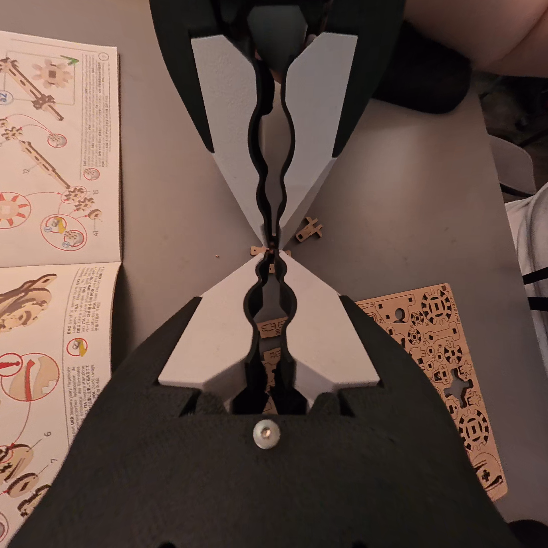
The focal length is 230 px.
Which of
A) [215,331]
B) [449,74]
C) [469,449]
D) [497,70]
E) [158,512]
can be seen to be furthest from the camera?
[497,70]

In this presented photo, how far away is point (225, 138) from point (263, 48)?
0.044 meters

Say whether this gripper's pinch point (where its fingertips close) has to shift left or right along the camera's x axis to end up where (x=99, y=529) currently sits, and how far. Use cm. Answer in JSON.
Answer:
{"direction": "left", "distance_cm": 2.9}

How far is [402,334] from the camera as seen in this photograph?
17.9 cm

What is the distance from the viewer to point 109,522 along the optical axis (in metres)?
0.039

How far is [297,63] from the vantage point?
89 millimetres

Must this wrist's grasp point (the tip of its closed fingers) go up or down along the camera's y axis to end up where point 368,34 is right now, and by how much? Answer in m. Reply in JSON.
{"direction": "up", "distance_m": 0.071}

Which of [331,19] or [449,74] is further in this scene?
[449,74]

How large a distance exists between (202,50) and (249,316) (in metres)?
0.106

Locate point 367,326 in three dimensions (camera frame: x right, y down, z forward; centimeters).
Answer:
(3.3, 1.9, 8.2)

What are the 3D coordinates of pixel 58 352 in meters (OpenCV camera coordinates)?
(-0.105, 0.038, 0.112)

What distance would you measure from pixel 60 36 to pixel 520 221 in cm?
50.6

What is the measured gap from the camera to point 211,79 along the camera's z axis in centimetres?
9.6

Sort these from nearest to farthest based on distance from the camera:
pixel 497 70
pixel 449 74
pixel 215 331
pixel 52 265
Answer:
pixel 215 331, pixel 52 265, pixel 449 74, pixel 497 70

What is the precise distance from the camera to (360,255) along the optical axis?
0.184 meters

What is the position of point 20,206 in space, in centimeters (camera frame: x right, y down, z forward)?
(-14.4, -3.9, 13.1)

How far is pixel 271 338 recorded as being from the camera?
0.156 meters

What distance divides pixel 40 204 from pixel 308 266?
6.67 inches

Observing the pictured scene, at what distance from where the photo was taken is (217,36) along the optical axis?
8.7cm

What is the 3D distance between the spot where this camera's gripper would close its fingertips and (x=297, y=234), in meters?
0.029

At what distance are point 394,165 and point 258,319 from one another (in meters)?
0.183

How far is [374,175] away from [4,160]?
0.254 m

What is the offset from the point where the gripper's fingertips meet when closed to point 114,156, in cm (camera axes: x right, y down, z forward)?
(-10.3, -6.2, -0.4)

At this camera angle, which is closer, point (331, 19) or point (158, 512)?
point (158, 512)

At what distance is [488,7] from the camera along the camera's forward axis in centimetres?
19.1

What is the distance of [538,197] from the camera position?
0.964 ft

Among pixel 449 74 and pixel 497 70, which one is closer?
pixel 449 74
